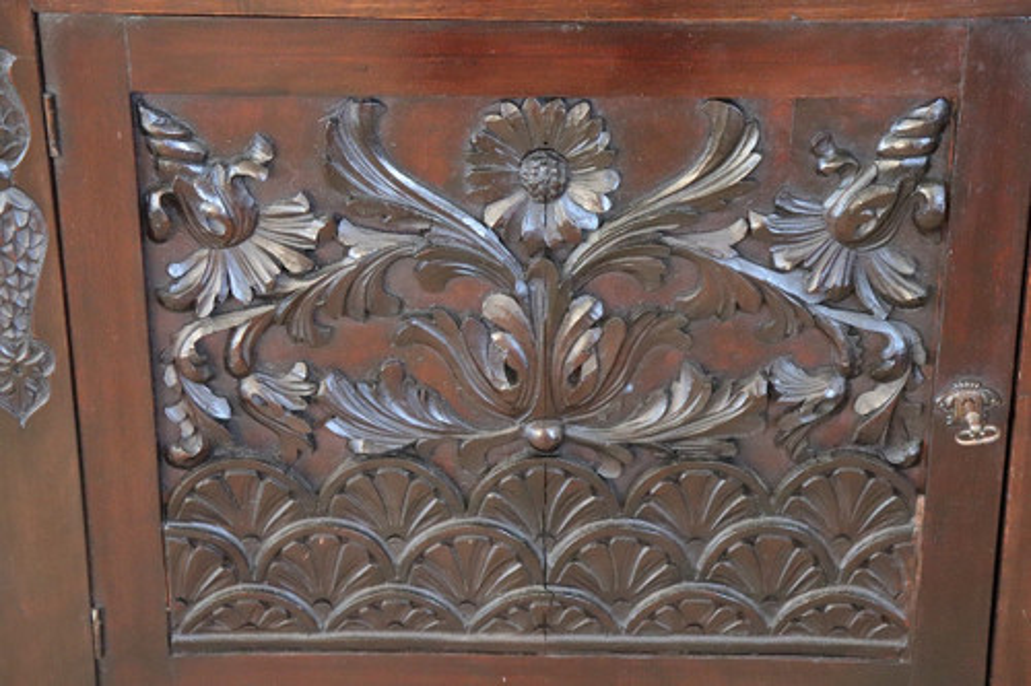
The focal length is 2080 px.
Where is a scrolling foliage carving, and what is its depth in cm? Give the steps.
Location: (547, 390)
Opposite edges: (170, 390), (912, 390)
Size in pixels = 912 - 170 = 742 px
Real size ≈ 45.0 cm
Distance = focal length · real size / size in pixels = 2080 · 45.0 / 742 = 126.1 cm
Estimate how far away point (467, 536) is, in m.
1.29
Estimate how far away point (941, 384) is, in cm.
124.5
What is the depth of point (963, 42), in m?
1.18
